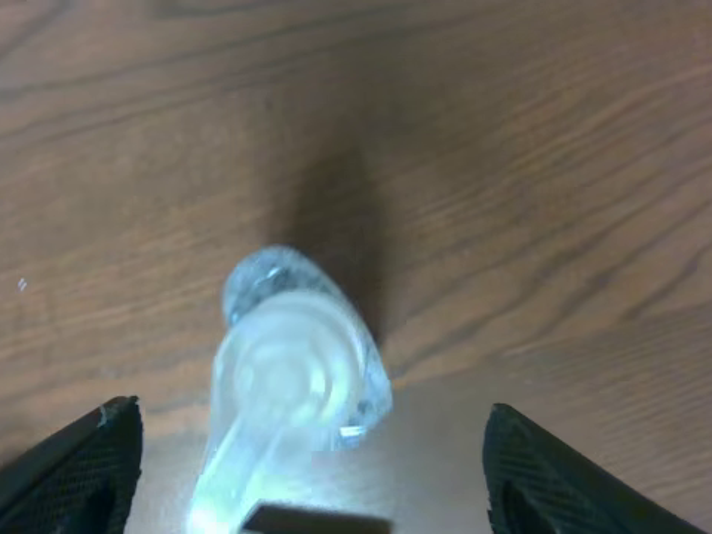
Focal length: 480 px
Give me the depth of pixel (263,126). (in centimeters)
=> 28.1 cm
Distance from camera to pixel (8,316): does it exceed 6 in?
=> Yes
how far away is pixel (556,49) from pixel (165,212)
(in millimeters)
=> 246 mm
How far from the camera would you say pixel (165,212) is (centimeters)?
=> 27.7 cm
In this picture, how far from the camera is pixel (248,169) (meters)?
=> 0.279 m
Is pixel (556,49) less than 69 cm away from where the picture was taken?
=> Yes
